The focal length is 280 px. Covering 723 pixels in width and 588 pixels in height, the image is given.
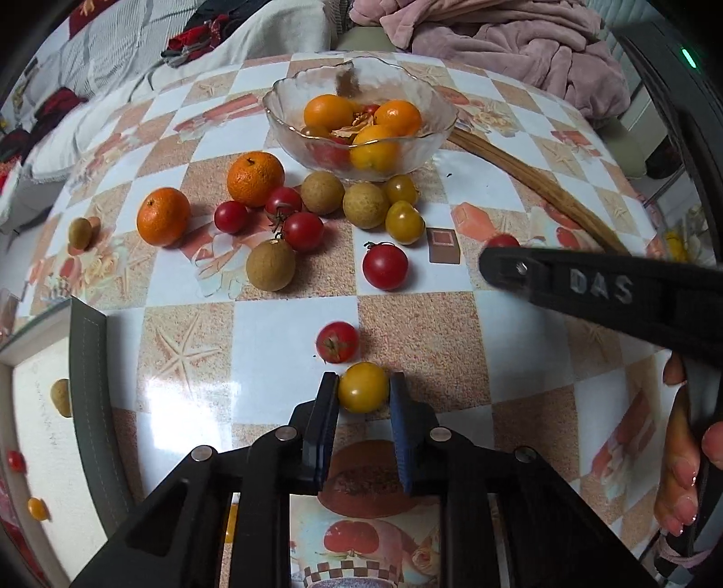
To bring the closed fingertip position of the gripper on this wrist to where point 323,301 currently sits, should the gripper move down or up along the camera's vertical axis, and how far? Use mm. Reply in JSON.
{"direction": "up", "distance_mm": 39}

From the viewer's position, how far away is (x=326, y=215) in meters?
0.162

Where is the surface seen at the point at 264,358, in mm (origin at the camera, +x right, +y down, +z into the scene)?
(-50, 24, 131)

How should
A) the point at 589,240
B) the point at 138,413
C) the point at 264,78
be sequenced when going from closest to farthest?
the point at 138,413 < the point at 589,240 < the point at 264,78

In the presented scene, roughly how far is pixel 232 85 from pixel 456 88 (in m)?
0.263

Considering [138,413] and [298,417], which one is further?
[138,413]

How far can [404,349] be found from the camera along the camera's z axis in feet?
0.451

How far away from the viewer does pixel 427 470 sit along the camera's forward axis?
2.71 inches

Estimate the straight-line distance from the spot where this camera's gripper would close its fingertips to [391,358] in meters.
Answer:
0.018

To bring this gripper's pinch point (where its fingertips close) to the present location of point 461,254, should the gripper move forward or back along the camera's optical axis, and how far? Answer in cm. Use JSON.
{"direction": "forward", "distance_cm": 2.9}

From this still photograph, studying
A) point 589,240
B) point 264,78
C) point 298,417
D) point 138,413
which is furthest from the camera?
point 264,78

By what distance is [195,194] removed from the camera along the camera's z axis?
0.542ft

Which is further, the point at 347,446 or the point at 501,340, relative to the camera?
the point at 501,340

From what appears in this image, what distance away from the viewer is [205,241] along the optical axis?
0.152m

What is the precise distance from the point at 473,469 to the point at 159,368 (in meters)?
0.157

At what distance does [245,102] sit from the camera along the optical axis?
20.9 cm

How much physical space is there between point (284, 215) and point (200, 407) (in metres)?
0.113

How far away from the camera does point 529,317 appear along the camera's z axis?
14.9 cm

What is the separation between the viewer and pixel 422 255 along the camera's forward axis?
157mm

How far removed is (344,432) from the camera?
4.79 inches

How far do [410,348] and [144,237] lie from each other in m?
0.174

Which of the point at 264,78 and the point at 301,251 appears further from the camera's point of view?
the point at 264,78

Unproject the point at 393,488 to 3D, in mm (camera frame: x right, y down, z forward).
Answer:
(14, 86, 113)

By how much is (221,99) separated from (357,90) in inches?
6.22

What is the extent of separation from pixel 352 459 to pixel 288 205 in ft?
0.442

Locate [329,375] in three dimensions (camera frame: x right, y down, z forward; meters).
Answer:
(-0.015, 0.028, 0.116)

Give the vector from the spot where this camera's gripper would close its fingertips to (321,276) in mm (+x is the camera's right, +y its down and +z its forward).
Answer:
(-23, -52, 18)
